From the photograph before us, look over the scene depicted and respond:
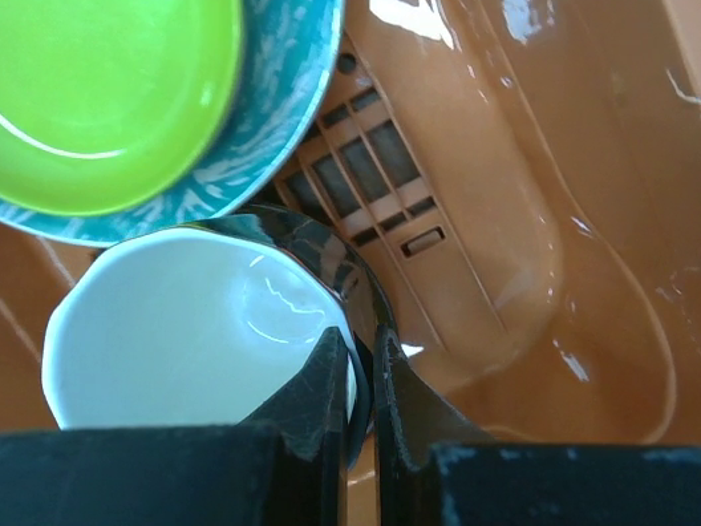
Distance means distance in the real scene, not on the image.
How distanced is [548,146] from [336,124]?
0.097 m

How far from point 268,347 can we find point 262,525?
0.475 feet

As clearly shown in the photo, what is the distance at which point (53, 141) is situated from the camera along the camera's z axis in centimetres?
21.6

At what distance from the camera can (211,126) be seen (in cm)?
20.6

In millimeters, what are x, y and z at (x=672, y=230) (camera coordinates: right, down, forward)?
(86, -9, 135)

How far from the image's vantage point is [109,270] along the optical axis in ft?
0.427

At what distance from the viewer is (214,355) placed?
0.169 metres

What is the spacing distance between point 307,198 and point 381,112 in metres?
0.054

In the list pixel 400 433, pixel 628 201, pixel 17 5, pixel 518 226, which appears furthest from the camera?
pixel 518 226

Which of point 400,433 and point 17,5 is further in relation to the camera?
point 17,5

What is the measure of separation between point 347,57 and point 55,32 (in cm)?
11.8

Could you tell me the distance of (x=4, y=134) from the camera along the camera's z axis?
0.218m

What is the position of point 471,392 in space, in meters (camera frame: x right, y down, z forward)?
(0.063, 0.067, 0.266)

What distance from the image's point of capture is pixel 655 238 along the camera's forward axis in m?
0.149

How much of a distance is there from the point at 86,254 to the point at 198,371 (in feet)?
0.500

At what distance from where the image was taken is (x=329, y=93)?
0.797ft

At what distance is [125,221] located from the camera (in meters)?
0.235

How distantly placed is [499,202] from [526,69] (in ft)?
0.255

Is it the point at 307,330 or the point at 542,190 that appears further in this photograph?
the point at 542,190

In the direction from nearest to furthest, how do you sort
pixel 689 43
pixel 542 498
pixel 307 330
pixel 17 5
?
pixel 542 498 → pixel 689 43 → pixel 307 330 → pixel 17 5

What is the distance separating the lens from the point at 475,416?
253 millimetres

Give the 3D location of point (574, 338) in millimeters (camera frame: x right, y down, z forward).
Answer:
(101, 34, 231)

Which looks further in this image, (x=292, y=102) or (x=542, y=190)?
(x=542, y=190)
